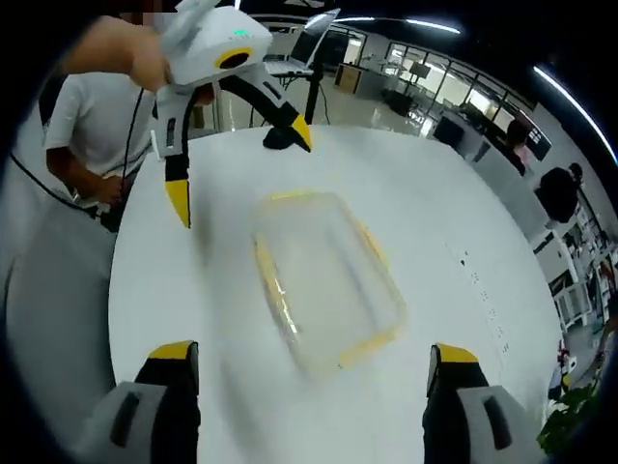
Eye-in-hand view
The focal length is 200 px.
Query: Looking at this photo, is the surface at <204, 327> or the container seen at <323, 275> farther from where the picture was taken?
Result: The container seen at <323, 275>.
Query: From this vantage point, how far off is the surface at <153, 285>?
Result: Roughly 20.5 centimeters.
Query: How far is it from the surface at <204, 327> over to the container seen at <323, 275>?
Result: Roughly 15.9 centimeters.
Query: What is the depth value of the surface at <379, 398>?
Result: Roughly 17.6 centimeters.
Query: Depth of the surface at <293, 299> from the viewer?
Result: Roughly 23.2 centimeters.
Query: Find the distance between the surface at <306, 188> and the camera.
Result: Roughly 34.4 centimeters.
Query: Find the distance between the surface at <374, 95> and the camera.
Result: Roughly 365.9 centimeters.
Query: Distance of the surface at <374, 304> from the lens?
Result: Roughly 24.4 centimeters.
